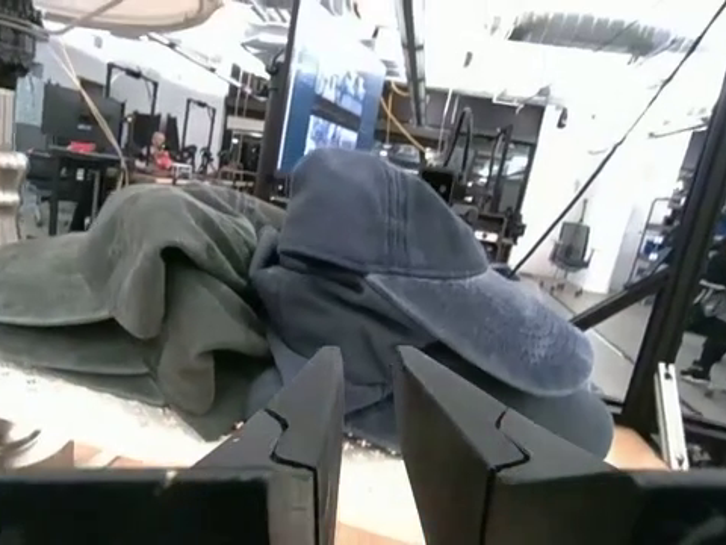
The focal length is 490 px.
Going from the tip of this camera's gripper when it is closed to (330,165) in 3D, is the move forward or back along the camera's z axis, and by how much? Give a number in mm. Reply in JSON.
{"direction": "forward", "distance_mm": 125}

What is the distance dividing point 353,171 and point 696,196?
0.64 metres

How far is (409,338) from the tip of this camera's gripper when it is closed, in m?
0.14

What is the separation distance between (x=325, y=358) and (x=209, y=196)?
255mm

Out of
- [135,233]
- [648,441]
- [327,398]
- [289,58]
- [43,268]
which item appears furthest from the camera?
[289,58]

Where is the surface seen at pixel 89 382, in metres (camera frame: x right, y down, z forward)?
(-0.152, 0.061, 0.257)

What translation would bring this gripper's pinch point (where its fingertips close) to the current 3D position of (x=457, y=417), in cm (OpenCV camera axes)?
(1.3, 0.1, -3.7)

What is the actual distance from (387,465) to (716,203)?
0.65 m

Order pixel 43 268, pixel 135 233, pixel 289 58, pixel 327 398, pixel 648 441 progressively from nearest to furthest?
pixel 327 398 < pixel 135 233 < pixel 43 268 < pixel 648 441 < pixel 289 58

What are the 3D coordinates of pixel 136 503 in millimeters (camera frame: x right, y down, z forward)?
(-16, 17, 34)

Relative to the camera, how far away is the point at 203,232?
0.24m

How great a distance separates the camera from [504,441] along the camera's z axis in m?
0.07

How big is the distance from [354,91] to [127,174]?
368.0 centimetres

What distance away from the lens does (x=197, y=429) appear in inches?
9.28

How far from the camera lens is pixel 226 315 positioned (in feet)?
0.78

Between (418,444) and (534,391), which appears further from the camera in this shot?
(534,391)

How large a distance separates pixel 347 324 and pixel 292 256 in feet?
0.14

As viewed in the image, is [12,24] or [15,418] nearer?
[15,418]

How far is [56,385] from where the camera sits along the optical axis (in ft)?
0.83

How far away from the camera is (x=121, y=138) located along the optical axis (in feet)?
14.73

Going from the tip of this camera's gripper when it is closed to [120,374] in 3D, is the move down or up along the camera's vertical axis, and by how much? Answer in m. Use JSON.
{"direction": "down", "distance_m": 0.036}

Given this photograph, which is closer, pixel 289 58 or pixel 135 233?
pixel 135 233

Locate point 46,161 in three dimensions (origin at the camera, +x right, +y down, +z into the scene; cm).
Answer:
(-292.5, -102.8, 425.4)

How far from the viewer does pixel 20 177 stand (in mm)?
331

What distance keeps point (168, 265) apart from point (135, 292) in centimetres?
2.2

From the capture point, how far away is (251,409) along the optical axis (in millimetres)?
238

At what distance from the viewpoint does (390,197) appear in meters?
0.24
